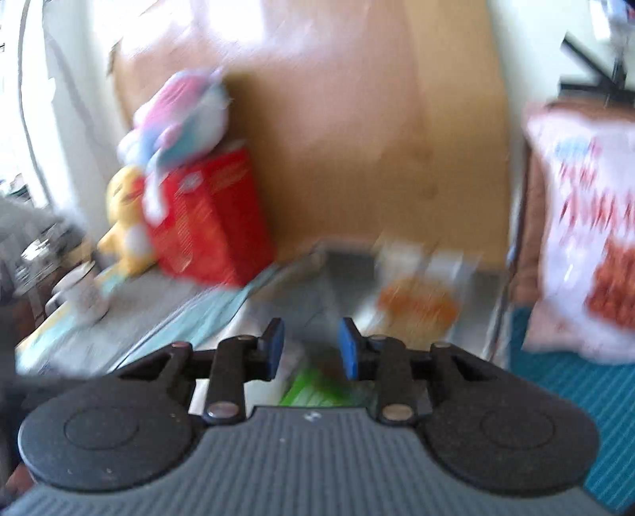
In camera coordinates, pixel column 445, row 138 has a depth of 29.2 cm.
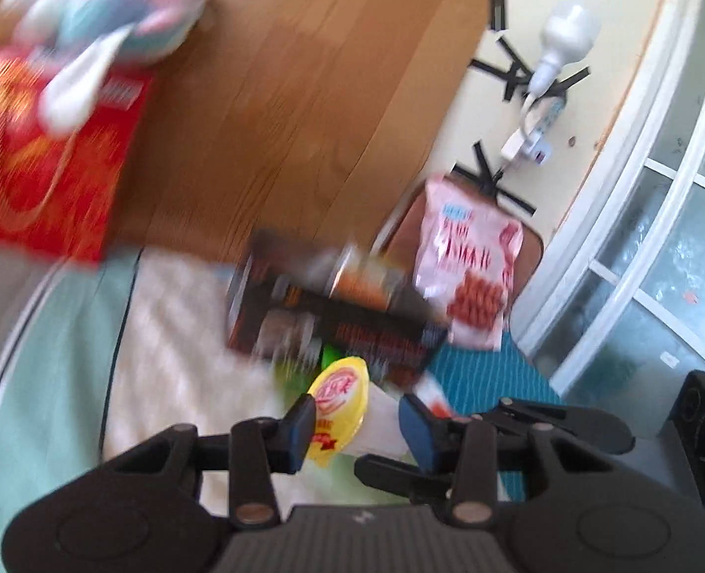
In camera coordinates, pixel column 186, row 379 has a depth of 24.2 cm.
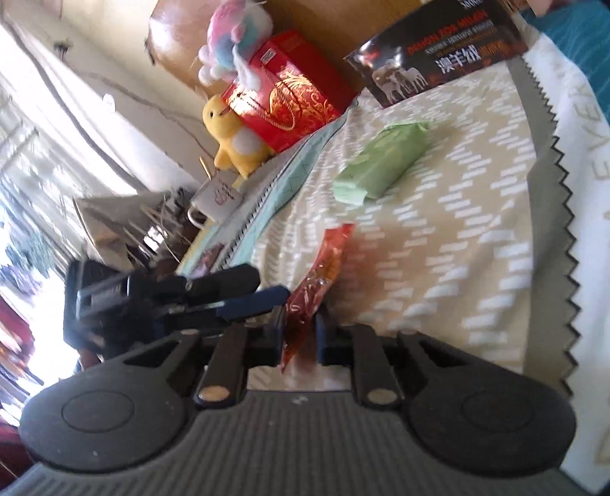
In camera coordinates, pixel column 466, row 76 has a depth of 20.8 cm.
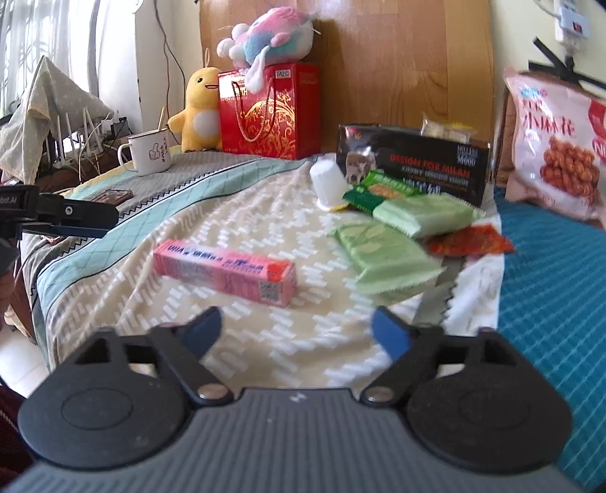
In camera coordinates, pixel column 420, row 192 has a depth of 29.3 cm.
